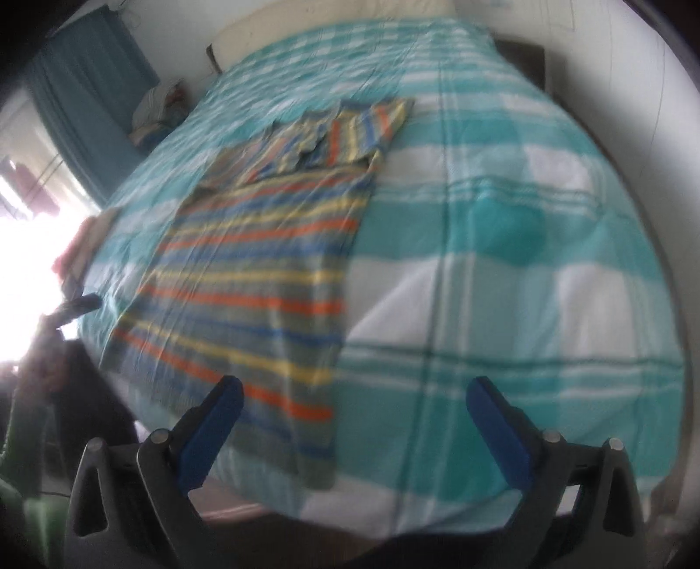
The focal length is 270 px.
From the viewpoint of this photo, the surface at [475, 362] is 15.9 centimeters away.
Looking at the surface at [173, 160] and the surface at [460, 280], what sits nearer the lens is the surface at [460, 280].
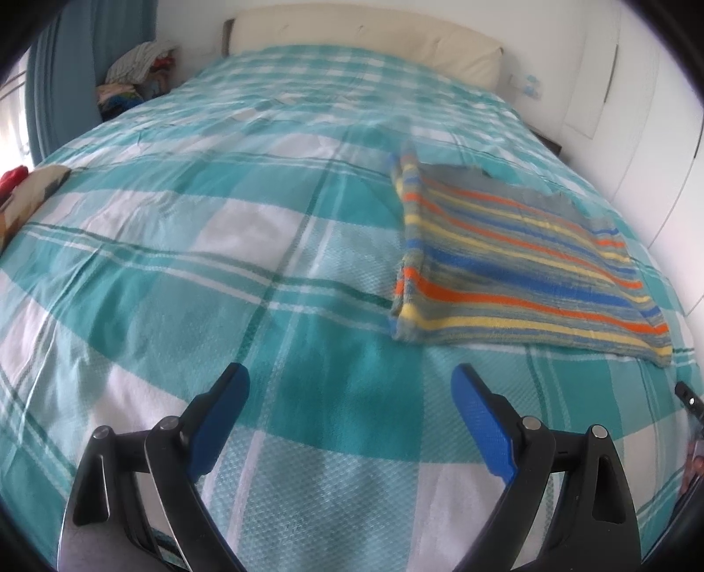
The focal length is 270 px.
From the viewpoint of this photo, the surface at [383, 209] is 23.4 centimeters away.
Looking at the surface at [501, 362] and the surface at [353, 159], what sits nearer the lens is the surface at [501, 362].
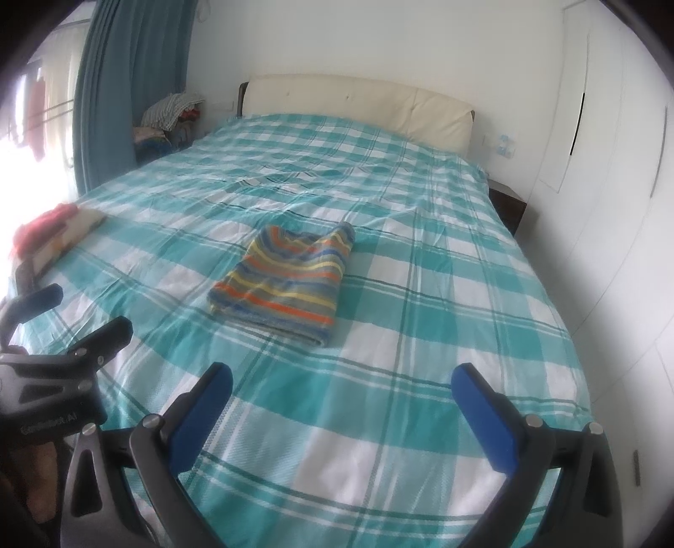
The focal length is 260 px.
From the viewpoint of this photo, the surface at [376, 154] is 126.0 centimeters away.
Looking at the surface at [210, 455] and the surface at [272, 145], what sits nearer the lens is the surface at [210, 455].
